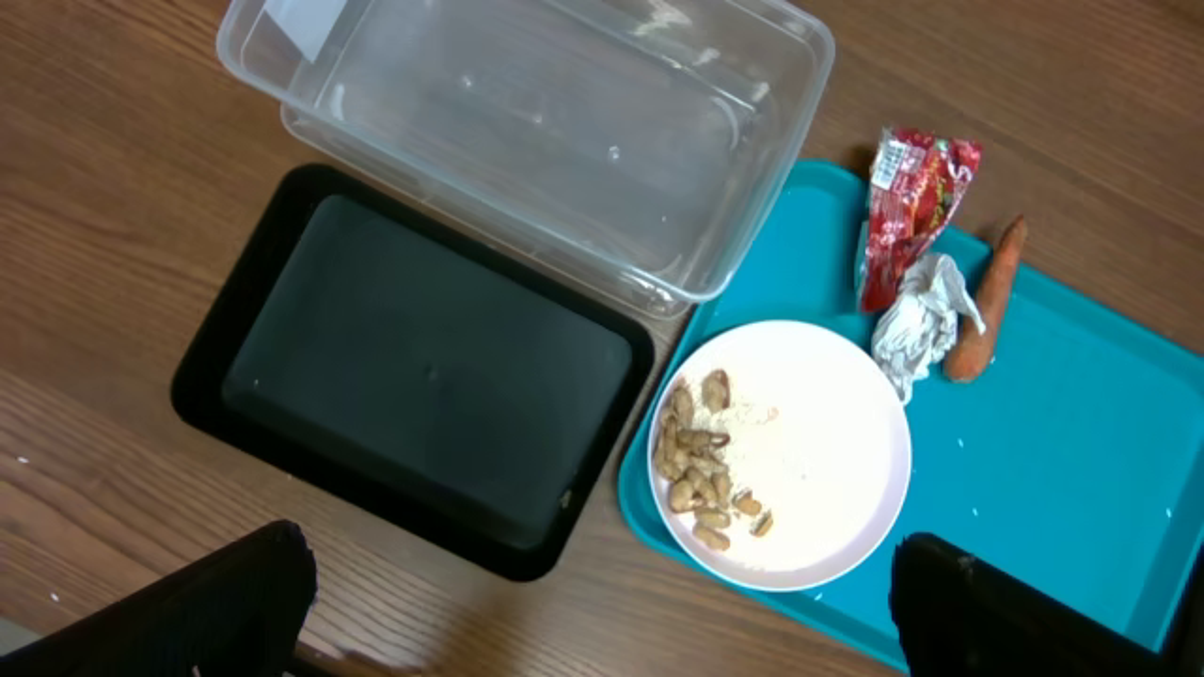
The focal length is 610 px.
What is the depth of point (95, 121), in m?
0.42
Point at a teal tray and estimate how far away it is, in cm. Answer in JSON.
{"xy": [1060, 444], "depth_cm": 45.8}
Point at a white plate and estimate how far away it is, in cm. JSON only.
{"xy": [809, 377], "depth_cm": 43.8}
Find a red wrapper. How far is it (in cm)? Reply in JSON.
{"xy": [926, 166], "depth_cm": 42.0}
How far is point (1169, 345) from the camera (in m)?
0.45
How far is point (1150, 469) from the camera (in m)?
0.46
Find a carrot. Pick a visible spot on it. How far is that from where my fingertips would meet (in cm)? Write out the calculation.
Where the fingertips would meet: pixel (597, 556), depth ≈ 9.5 cm
Carrot: pixel (967, 360), depth ≈ 43.2 cm
Forward = object depth − fingertip depth = 43.2 − 9.5 = 33.7 cm
Right of the fingertips ≈ 26.1 cm
Down from the fingertips ≈ -2.0 cm
Total distance = √(forward² + right² + down²) = √(33.7² + 26.1² + (-2.0)²) = 42.7 cm
